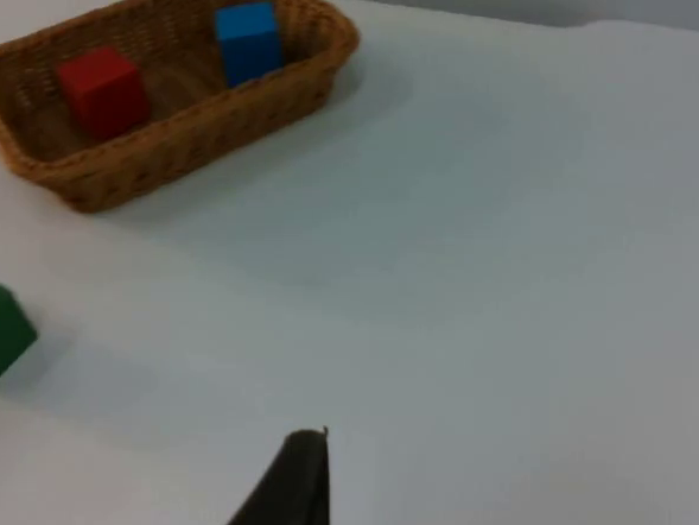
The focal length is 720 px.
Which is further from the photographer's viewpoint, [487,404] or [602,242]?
[602,242]

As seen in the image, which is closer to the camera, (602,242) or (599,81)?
(602,242)

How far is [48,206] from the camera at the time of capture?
57.8 cm

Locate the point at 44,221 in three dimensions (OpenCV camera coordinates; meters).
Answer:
(-0.235, -0.031, 0.567)

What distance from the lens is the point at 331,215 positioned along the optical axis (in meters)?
0.554

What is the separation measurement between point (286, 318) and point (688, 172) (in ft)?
1.085

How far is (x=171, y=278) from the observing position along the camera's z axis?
0.520 meters

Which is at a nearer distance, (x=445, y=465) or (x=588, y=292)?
(x=445, y=465)

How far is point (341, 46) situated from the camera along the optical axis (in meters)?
0.590

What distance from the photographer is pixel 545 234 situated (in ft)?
1.732

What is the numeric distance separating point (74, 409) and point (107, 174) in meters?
0.175

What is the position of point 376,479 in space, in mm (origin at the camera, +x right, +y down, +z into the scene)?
(16, 124, 409)

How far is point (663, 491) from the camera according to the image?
395 mm

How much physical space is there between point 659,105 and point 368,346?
34.6 cm

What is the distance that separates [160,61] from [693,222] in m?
0.478

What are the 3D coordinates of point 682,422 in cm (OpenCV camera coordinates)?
(19.5, 9.4, 42.2)

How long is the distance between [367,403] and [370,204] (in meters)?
0.176

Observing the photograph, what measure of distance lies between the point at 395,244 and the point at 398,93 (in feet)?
0.601

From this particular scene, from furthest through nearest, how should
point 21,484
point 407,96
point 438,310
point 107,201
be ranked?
1. point 407,96
2. point 107,201
3. point 438,310
4. point 21,484

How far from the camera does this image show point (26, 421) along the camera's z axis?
449mm

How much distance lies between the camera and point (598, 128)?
1.976 ft

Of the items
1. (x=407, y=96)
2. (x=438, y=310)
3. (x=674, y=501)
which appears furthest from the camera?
(x=407, y=96)

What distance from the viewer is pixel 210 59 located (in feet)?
2.247
